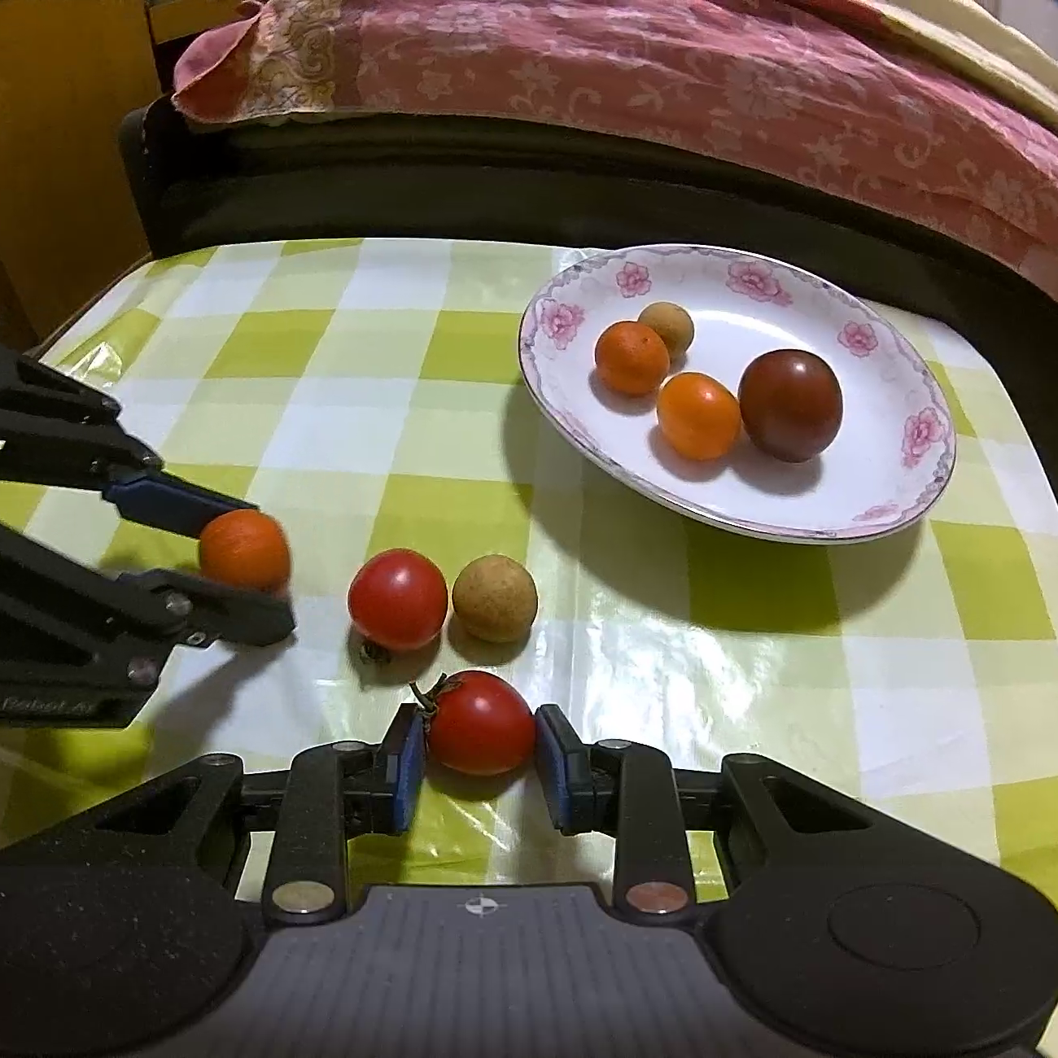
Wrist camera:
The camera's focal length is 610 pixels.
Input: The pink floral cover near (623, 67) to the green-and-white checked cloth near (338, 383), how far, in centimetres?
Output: 22.7 centimetres
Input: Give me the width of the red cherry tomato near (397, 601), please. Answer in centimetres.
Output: 2.9 centimetres
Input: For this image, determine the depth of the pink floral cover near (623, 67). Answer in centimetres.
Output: 22.5 centimetres
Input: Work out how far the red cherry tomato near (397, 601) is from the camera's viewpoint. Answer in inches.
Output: 6.7 inches
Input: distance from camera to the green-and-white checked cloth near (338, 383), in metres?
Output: 0.258 metres
